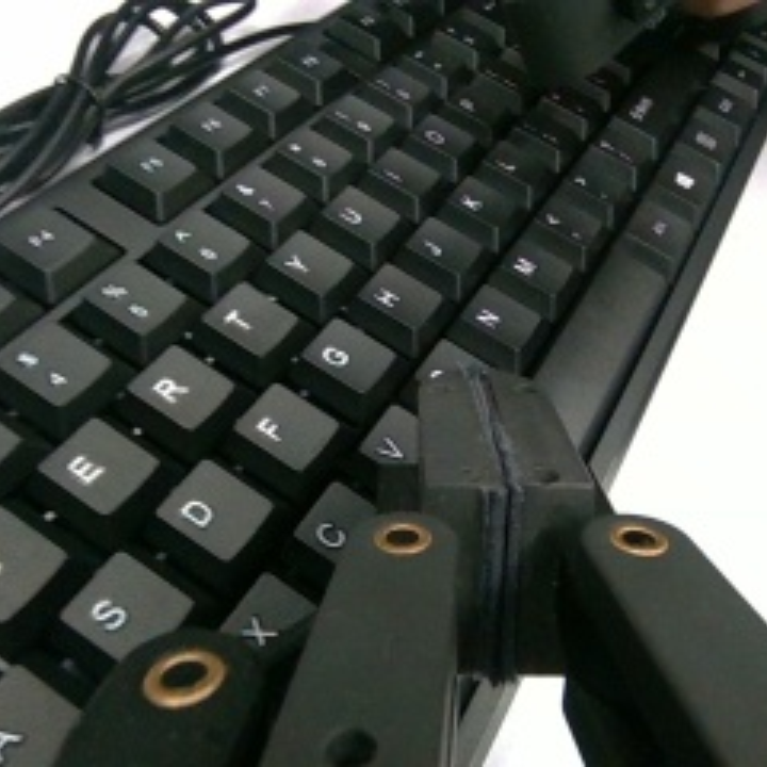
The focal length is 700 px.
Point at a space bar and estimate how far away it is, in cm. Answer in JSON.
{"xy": [586, 365], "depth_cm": 14.5}
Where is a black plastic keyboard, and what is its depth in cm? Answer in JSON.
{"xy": [68, 449], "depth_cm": 11.0}
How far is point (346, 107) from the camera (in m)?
0.17
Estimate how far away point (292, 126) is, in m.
0.17
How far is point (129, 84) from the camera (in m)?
0.18
